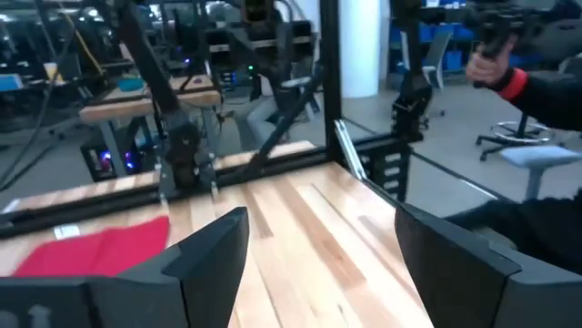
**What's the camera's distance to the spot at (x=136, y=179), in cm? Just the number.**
76.7

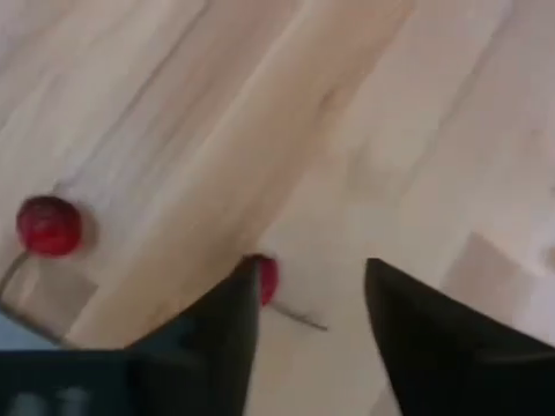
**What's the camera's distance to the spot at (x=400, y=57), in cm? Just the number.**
18.4

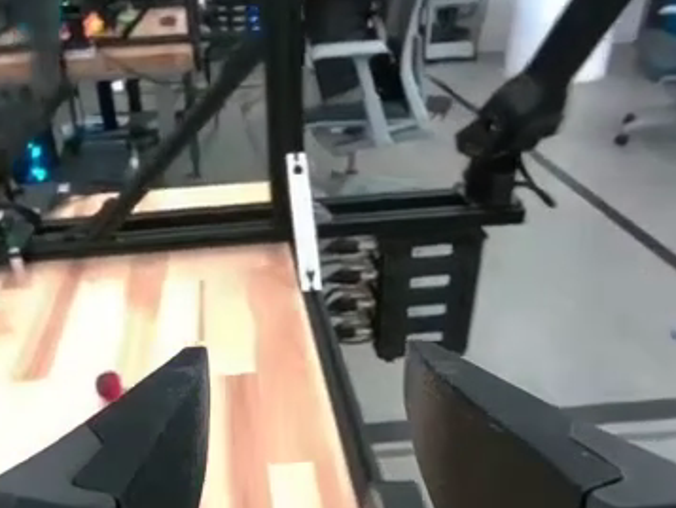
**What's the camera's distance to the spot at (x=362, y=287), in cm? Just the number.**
78.8

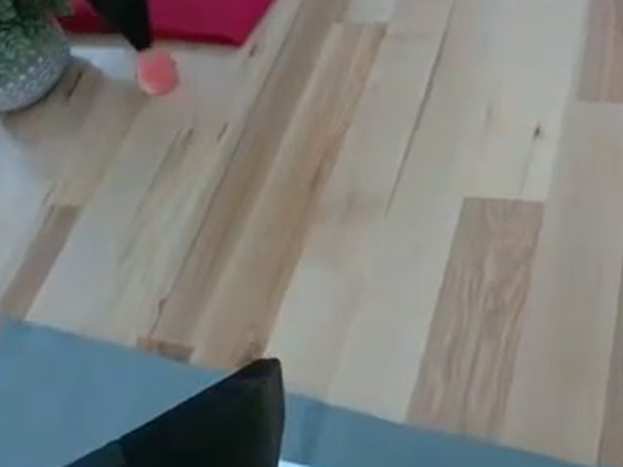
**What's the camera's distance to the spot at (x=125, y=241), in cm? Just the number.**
44.4

